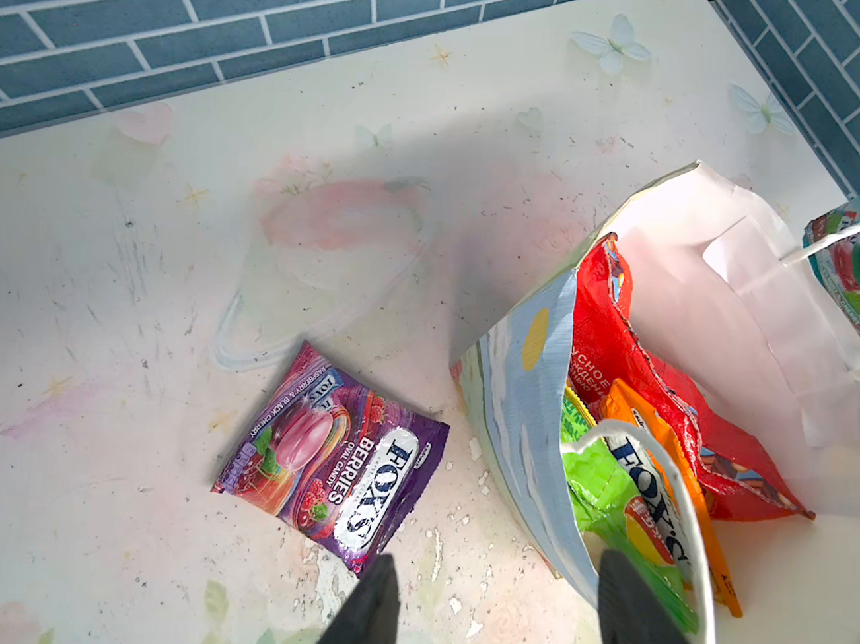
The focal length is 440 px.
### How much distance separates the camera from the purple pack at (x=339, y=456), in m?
0.377 meters

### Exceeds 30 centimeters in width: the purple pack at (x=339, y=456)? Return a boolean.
false

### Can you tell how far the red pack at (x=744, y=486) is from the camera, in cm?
26.1 centimeters

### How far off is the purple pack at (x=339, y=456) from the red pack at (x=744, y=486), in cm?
30.3 centimeters

